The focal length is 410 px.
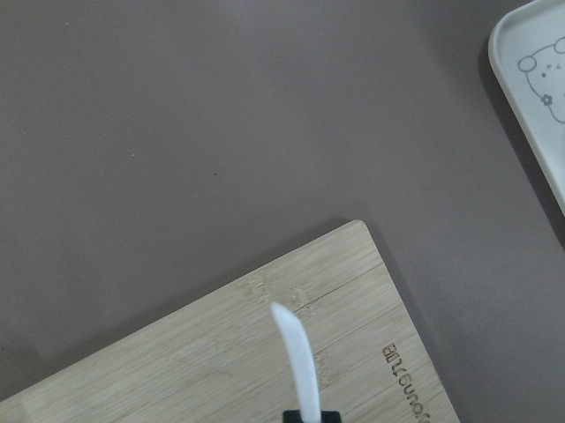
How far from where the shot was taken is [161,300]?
26.3 centimetres

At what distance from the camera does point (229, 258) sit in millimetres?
274

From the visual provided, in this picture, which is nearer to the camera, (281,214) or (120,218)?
(120,218)

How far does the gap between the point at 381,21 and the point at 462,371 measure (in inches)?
10.56

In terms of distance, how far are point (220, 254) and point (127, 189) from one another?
7.2cm

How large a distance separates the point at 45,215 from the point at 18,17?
127 mm

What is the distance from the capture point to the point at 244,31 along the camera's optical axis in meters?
0.286

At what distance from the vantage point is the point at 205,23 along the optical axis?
28.0 centimetres

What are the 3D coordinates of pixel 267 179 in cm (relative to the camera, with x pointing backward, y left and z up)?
(-28.3, 1.1, 2.4)

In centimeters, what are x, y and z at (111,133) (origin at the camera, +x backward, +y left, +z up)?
(-26.3, 11.0, 5.2)

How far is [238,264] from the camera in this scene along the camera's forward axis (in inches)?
10.81

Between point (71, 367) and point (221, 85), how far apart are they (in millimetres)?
199

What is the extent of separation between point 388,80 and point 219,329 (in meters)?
0.214

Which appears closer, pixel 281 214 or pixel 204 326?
pixel 204 326

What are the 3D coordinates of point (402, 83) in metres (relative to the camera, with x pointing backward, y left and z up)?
(-0.308, -0.089, 0.098)

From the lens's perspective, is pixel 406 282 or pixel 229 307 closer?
pixel 229 307

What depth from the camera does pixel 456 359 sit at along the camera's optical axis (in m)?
0.304

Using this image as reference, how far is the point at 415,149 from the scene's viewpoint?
30.7 cm

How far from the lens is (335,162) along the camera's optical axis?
29.4 cm

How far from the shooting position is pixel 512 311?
0.316 m

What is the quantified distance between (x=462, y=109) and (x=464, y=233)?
96mm
